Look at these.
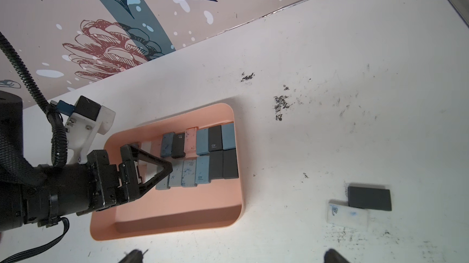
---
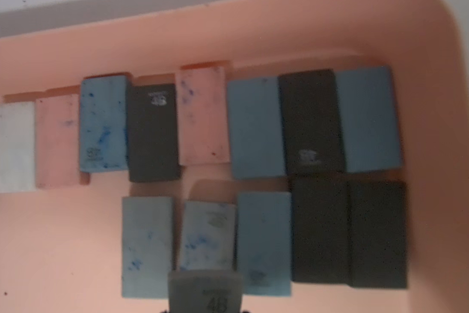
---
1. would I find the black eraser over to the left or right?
left
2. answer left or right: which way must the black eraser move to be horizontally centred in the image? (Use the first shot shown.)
left
